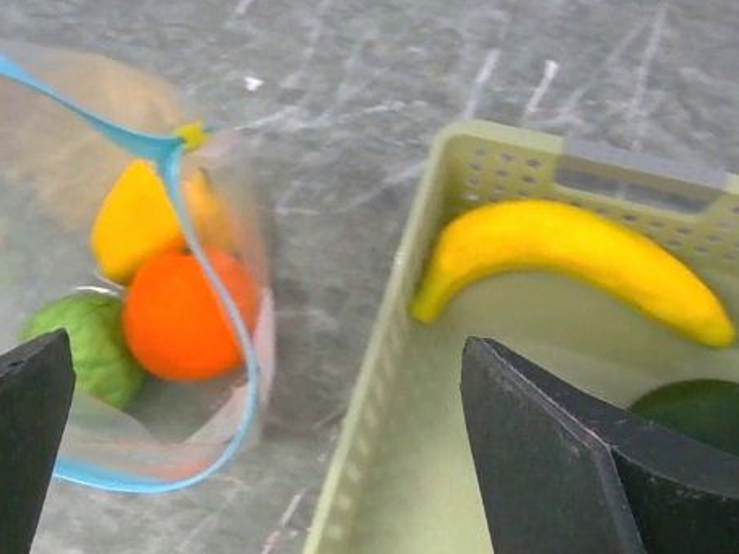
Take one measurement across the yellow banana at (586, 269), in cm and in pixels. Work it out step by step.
Actual span ~ 13.5 cm
Endpoints: (430, 256), (701, 280)
Span in pixels = sqrt((701 - 430)**2 + (280 - 256)**2) = 272 px
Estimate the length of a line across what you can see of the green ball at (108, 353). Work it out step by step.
Actual span ~ 6.6 cm
Endpoints: (53, 303), (142, 384)
Span in pixels = sqrt((142 - 53)**2 + (384 - 303)**2) = 120 px
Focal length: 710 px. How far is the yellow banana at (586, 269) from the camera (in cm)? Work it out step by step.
Distance from the camera = focal length * actual span / span in pixels = 710 * 13.5 / 272 = 35.2 cm
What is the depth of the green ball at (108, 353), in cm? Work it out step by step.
Distance from the camera = focal length * actual span / span in pixels = 710 * 6.6 / 120 = 39.0 cm
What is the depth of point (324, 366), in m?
0.425
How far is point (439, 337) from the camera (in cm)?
41.9
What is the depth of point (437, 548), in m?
0.379
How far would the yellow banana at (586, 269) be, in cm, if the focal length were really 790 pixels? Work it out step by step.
Distance from the camera = focal length * actual span / span in pixels = 790 * 13.5 / 272 = 39.2 cm
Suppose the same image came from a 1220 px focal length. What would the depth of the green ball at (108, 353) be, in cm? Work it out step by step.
Distance from the camera = focal length * actual span / span in pixels = 1220 * 6.6 / 120 = 67.1 cm
